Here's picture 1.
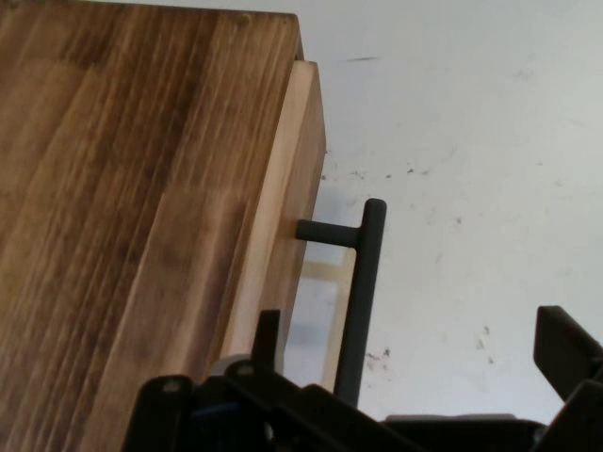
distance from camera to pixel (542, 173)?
0.44 metres.
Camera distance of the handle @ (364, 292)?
0.34 metres.
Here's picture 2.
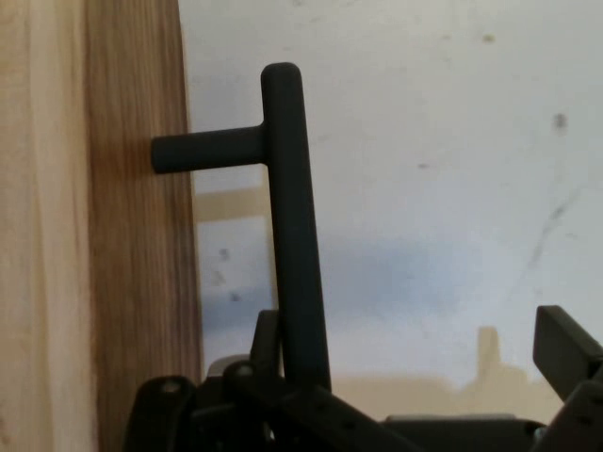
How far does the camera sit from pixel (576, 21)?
0.27 metres.
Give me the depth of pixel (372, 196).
0.26 metres.
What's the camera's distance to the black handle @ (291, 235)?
0.16 metres.
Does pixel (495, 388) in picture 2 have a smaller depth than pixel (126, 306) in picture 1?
Yes.
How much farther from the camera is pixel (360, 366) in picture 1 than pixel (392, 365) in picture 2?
0.08 metres.
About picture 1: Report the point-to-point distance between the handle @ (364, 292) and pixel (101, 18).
0.24 metres.
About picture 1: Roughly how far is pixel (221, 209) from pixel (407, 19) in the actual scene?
0.32 metres.
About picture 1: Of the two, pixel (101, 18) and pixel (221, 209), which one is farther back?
Pixel (101, 18).
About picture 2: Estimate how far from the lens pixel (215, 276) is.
0.26 metres.
